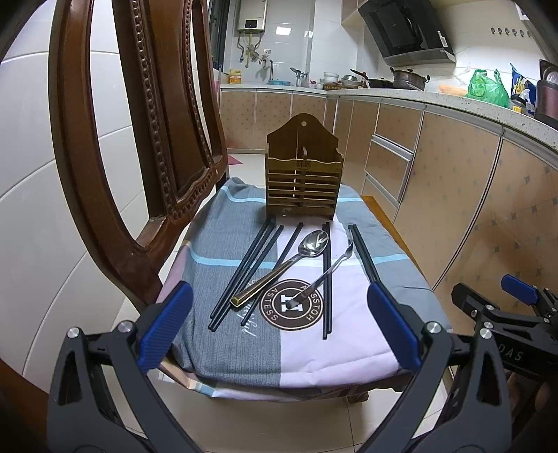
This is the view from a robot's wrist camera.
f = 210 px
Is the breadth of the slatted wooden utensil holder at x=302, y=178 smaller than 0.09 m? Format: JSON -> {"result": false}
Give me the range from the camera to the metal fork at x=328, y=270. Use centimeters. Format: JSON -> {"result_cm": 30.7}
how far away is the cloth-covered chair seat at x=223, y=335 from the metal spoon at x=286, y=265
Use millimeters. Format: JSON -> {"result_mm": 136}
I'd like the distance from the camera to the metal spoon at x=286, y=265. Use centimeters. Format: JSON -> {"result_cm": 30.8}
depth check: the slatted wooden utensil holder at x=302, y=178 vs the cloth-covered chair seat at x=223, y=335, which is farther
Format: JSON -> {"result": "slatted wooden utensil holder"}
